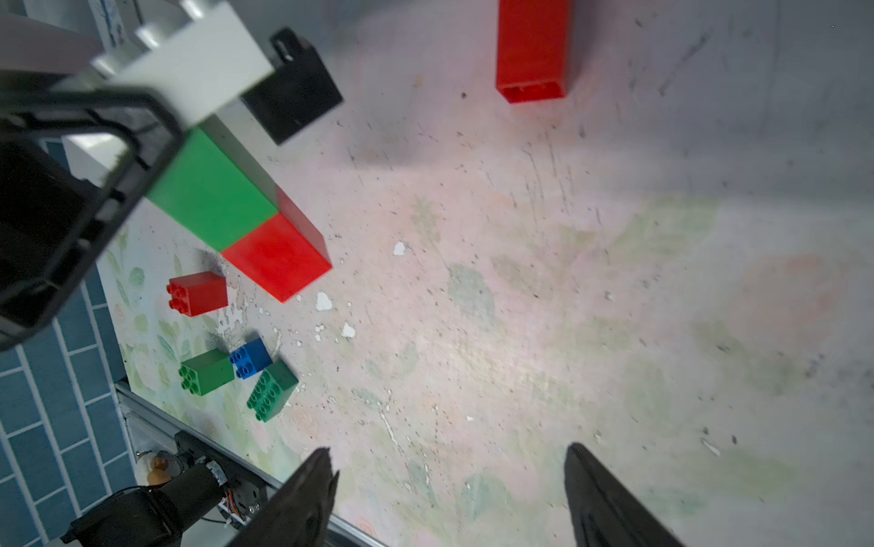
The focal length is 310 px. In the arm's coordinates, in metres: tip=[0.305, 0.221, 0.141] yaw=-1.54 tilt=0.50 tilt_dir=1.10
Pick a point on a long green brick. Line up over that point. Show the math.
Long green brick: at (277, 382)
Spot straight below the gripper: (525, 320)
Offset right in the image ≈ -0.243 m
Offset up in the image ≈ -0.096 m
Image right, in the arm's axes = (cos(yaw), sin(yaw)) = (cos(-1.54), sin(-1.54)) = (0.031, -1.000)
Image up, in the arm's axes = (-sin(yaw), cos(yaw)) = (1.000, 0.031)
Move = offset right · image right + offset up · image up = -0.243 · (0.031, -1.000) + (-0.096) · (1.000, 0.031) = (-0.104, 0.240) m
Goal = tip + move = (0.305, 0.221) + (-0.104, 0.240) = (0.201, 0.461) m
Distance to move = √((-0.104)² + 0.240²) = 0.262 m
Lined up to begin with (within 0.02 m)? 0.262 ≥ 0.02, so no
